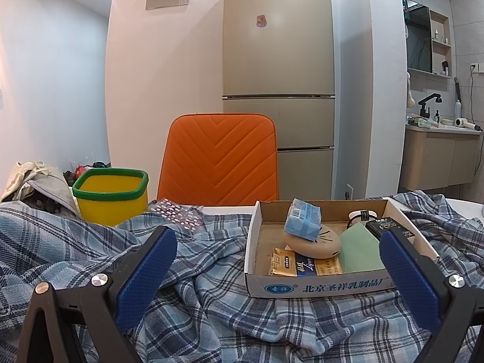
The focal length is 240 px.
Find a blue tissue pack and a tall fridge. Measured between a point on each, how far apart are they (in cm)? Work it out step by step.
Blue tissue pack: at (302, 223), depth ≈ 28.2 cm
Tall fridge: at (278, 45), depth ≈ 100.4 cm
Offset in the image plane ≈ 58.3 cm
Depth offset = 100.4 - 28.2 = 72.2 cm
Total distance = √(offset in the image plane² + depth offset²) = √(58.3² + 72.2²) = 92.8 cm
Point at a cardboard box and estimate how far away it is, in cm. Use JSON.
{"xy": [269, 216], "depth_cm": 41.2}
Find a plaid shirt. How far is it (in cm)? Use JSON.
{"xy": [217, 346], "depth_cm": 16.6}
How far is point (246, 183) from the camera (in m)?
0.666
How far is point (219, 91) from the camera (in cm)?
150.5
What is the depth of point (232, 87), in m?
1.023
